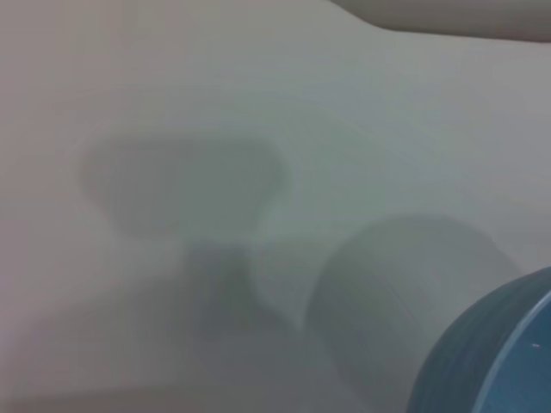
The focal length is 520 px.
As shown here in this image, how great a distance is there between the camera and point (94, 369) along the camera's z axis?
0.773 ft

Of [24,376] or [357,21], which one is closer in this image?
[24,376]

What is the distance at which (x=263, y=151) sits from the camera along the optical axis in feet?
0.966

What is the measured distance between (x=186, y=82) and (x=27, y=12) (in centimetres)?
9.4

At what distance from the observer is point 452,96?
0.339m

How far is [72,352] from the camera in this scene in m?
0.236

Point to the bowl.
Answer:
(492,354)

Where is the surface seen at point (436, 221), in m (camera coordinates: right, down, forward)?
(0.096, 0.007, 0.303)

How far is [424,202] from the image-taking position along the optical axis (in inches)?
12.04

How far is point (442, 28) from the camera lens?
14.75 inches

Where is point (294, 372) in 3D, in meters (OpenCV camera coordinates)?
(0.012, 0.079, 0.254)

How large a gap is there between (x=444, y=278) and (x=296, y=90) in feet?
0.451

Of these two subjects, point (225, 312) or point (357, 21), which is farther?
point (357, 21)

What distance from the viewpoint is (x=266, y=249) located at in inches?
10.78

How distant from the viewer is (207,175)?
0.281 m

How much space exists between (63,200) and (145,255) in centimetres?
4.8

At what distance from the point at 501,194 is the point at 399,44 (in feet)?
0.383
